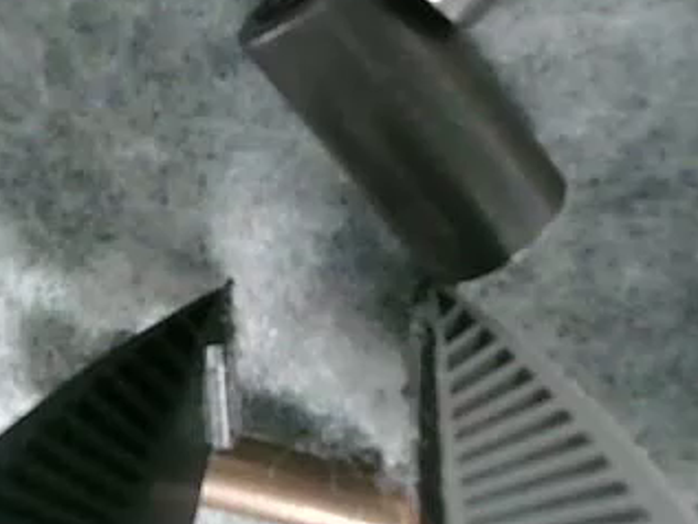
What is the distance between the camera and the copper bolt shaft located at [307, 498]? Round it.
Somewhere near 13 cm.
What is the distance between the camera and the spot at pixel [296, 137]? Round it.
Somewhere near 11 cm.
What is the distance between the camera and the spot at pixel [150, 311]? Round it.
Somewhere near 13 cm.
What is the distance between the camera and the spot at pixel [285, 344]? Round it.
Somewhere near 13 cm.
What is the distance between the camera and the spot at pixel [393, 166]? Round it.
Somewhere near 10 cm.
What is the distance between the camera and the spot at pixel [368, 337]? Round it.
Somewhere near 13 cm.
